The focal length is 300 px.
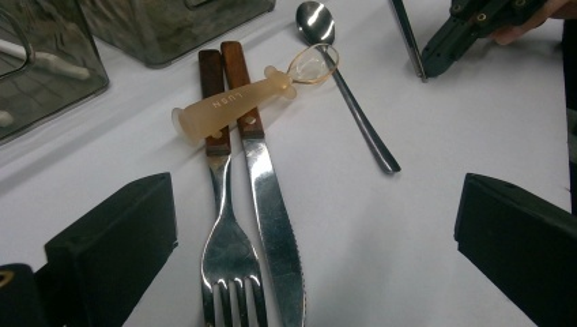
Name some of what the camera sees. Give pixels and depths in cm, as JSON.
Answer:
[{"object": "fork tines", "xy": [227, 271], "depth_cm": 12.2}, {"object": "knife blade", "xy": [272, 225], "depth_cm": 13.8}]

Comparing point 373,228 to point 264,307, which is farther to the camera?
point 373,228

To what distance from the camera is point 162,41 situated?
0.20 metres

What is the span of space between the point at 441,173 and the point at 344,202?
6.7 centimetres

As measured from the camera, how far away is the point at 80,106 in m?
0.18

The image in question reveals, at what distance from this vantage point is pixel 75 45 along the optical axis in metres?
0.16

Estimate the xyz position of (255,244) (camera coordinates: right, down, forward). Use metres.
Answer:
(-0.015, 0.037, 0.134)

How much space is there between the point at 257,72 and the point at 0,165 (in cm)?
15.6

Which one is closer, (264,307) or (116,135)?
(264,307)

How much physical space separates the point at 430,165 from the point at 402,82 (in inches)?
3.34

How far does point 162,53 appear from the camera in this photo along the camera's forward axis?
203 millimetres

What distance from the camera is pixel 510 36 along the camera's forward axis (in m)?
0.22

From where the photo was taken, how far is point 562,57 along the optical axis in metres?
0.29

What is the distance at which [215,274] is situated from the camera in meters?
0.12

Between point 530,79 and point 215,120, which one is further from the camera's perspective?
point 530,79

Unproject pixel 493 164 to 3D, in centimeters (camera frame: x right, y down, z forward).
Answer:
(13.0, 0.0, 18.6)

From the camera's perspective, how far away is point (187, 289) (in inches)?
4.66

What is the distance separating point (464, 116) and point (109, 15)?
10.12 inches
